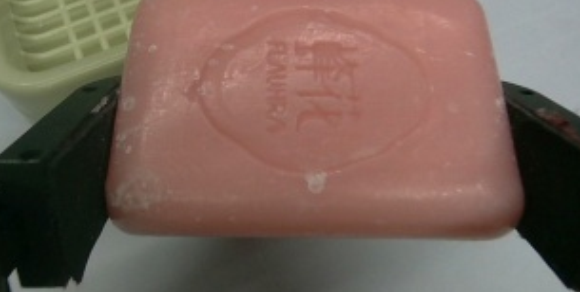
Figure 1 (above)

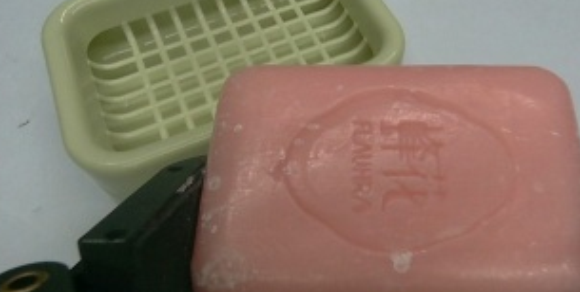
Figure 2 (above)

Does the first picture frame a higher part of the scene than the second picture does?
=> no
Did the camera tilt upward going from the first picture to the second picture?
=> yes
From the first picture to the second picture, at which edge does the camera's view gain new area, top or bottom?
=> top
